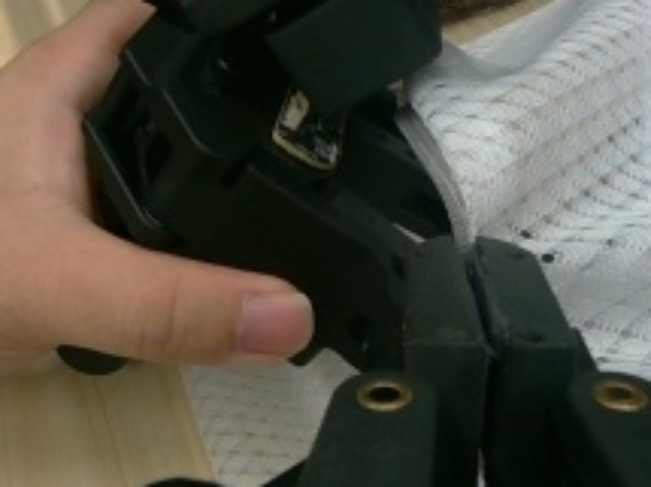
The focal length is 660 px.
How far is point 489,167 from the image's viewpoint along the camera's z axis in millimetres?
160

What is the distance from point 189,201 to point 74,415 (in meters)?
0.118

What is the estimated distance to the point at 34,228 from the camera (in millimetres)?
142

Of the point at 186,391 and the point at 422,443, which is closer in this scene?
the point at 422,443

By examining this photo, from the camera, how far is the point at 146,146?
0.443 ft

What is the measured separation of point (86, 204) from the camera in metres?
0.149

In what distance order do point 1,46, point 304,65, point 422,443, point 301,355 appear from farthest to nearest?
1. point 1,46
2. point 301,355
3. point 304,65
4. point 422,443

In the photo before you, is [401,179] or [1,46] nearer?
[401,179]

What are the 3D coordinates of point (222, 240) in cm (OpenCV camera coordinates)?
(-2.0, -0.1, 13.5)

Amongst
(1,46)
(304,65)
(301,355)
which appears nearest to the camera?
(304,65)

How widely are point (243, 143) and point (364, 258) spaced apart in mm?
33

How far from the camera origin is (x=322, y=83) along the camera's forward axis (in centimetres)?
12.8

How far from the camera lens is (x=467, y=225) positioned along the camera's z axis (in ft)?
0.506

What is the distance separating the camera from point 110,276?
13.5 centimetres

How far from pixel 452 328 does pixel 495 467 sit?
0.018m

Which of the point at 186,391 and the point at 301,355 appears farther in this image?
the point at 186,391

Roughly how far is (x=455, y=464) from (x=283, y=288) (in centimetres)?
6.6

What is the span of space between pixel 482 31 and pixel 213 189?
0.739 ft

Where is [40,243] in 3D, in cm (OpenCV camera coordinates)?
(-5.7, 0.0, 14.0)

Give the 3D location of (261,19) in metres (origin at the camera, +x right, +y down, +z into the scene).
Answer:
(-0.012, -0.043, 0.128)

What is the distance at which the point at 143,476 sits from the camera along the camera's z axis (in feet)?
0.665

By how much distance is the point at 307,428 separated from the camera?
20.8cm

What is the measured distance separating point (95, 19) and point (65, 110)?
0.076 ft
